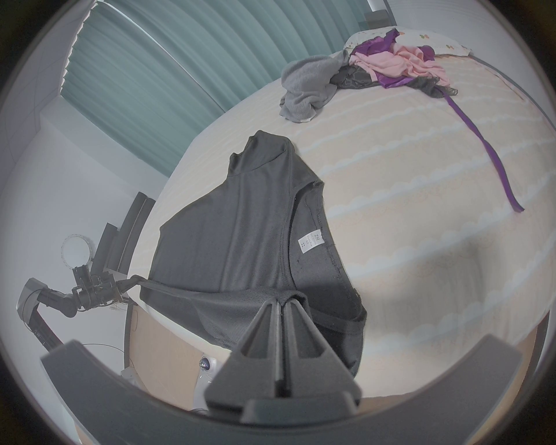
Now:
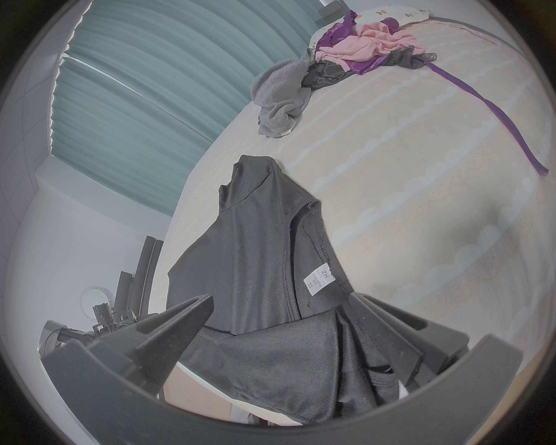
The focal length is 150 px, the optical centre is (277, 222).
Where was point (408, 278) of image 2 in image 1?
[379, 251]
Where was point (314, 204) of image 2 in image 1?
[318, 184]
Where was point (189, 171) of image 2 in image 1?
[194, 135]
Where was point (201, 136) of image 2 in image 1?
[214, 102]
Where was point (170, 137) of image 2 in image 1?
[184, 96]
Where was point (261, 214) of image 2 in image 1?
[270, 183]
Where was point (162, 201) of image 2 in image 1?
[160, 159]
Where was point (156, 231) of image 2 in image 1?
[148, 187]
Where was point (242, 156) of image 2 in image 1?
[259, 131]
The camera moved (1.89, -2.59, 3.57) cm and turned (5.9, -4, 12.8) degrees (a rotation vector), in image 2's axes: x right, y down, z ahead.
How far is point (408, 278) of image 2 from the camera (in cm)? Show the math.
In image 1: (379, 251)
Lens distortion: too large to triangulate
Depth by eye ≈ 9.1 cm
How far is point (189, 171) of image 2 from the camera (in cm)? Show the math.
In image 1: (194, 135)
Lens distortion: too large to triangulate
Depth by eye ≈ 173.9 cm
